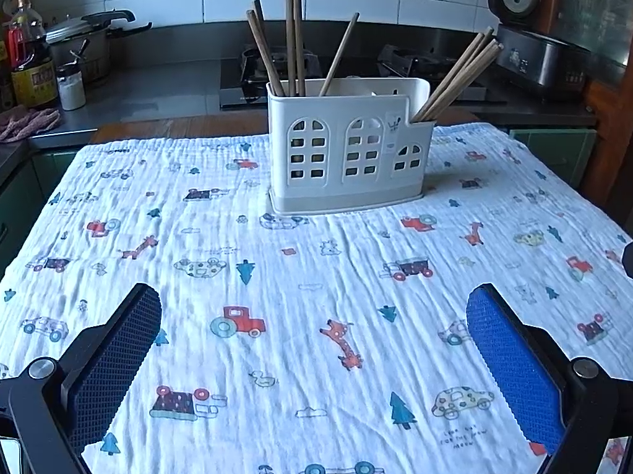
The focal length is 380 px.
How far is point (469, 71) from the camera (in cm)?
37.8
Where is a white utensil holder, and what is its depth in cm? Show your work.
Location: (346, 150)
Opposite edges: (350, 78), (353, 209)
Size in pixels = √((353 - 350)² + (209 - 78)²) = 131 px
Actual size ≈ 15.7 cm
Distance = focal length × actual size / size in pixels = 380 × 15.7 / 131 = 45.5 cm
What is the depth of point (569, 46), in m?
0.912
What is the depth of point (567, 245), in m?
0.397
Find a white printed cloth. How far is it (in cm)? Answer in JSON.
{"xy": [315, 423], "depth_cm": 22.9}
